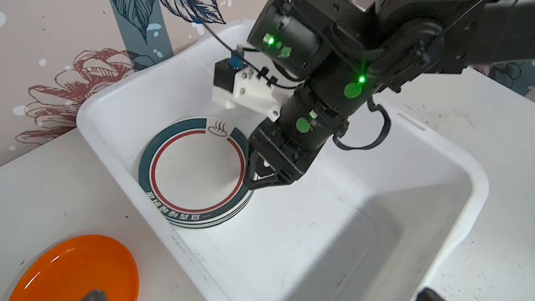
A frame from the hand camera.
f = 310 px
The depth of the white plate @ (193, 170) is 49 cm.
